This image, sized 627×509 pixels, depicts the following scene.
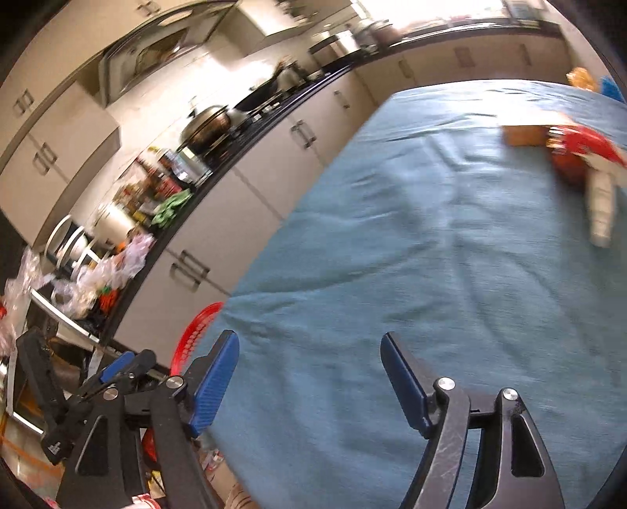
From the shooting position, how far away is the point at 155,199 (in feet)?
2.895

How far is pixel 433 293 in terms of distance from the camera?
0.145 meters

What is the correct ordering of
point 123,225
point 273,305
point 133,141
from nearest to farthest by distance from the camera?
1. point 273,305
2. point 123,225
3. point 133,141

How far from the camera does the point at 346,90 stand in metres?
1.131

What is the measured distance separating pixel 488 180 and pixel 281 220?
0.916 metres

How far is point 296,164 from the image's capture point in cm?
101.9

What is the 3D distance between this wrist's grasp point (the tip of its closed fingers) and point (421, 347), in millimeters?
68

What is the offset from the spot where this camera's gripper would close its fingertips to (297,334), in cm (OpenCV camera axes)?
(-1.0, 1.6, 6.2)

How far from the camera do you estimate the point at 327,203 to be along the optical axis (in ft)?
0.930

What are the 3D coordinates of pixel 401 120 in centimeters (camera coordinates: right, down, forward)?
(15.6, -25.3, 32.3)

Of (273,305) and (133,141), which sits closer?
(273,305)

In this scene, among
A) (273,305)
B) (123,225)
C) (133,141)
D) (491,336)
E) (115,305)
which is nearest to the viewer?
(491,336)

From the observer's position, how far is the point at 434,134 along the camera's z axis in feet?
0.814

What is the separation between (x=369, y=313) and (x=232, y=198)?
32.58 inches

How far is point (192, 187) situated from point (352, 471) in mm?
983

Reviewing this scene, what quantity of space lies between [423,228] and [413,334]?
0.297ft

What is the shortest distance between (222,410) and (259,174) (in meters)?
0.902

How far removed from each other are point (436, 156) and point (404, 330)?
20.4cm

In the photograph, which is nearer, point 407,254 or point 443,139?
point 407,254

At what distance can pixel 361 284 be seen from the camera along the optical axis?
0.185m

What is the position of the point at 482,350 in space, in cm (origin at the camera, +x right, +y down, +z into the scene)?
(9.9, 4.5, 10.5)

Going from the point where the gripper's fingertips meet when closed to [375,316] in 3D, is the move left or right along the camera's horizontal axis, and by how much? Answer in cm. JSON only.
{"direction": "right", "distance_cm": 4.6}

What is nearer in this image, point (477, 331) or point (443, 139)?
point (477, 331)

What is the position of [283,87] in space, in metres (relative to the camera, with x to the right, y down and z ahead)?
(-0.186, -1.373, 1.412)

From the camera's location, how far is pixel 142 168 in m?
0.756

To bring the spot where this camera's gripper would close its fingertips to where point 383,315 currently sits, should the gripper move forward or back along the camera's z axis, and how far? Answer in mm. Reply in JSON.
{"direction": "forward", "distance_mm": 29}

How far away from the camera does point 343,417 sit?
0.129 m
